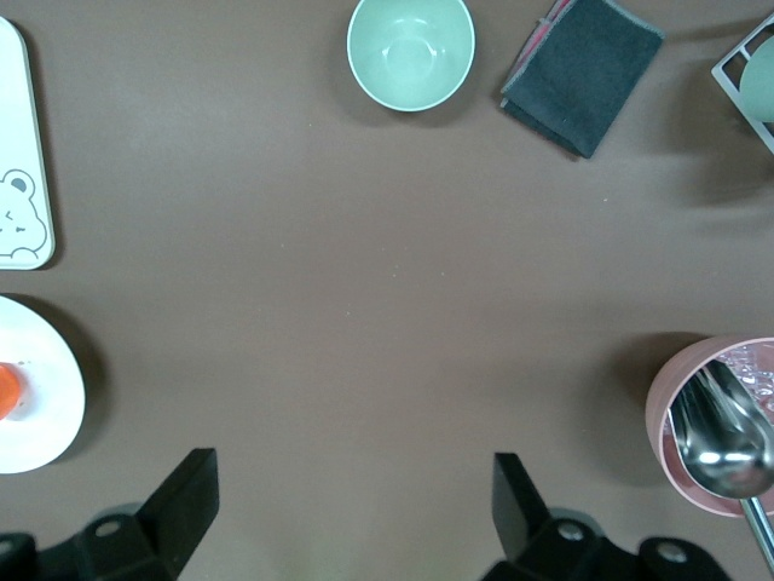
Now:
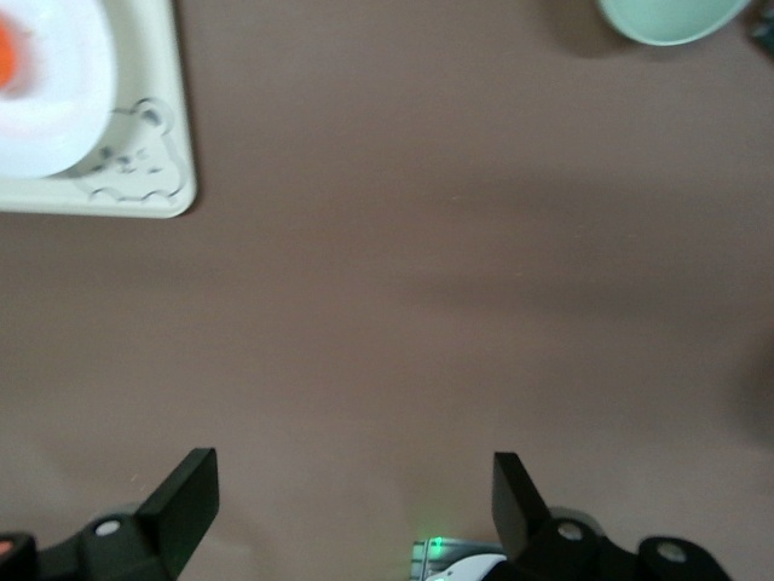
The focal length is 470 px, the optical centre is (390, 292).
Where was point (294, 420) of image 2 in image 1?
[154, 468]
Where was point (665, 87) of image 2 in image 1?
[441, 147]
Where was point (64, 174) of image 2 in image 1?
out of view
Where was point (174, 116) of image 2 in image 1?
[36, 184]
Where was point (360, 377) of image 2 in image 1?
[214, 419]
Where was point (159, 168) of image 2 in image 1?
[24, 227]
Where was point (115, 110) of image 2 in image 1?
out of view
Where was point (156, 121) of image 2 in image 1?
[23, 188]
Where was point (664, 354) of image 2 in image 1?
[494, 384]
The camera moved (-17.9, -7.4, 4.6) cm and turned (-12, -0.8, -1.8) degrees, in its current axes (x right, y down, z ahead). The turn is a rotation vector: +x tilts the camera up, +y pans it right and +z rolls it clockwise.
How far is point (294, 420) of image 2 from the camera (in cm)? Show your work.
Match in image 1: (154, 468)
Lens distortion: small
Corrected for the turn = (154, 468) rotated by (12, 0.8, 1.8) degrees = (170, 355)
Disparity in x = 170 - 294 = -124 px
Pixels from centre = 170 - 390 = -220 px
Depth = (focal length * move right - pixels from centre * move ahead) / disparity = (470 * (-17.9) - (-220) * 4.6) / (-124) = (-8413 - (-1012)) / (-124) = -7401 / (-124) = 59.7 cm
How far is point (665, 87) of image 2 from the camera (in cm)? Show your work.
Match in image 1: (441, 147)
Lens distortion: small
Corrected for the turn = (441, 147) rotated by (12, 0.8, 1.8) degrees = (459, 32)
Disparity in x = 459 - 665 = -206 px
Pixels from centre = 459 - 390 = 69 px
Depth = (focal length * move right - pixels from centre * move ahead) / disparity = (470 * (-17.9) - 69 * 4.6) / (-206) = (-8413 - 317.4) / (-206) = -8730.4 / (-206) = 42.4 cm
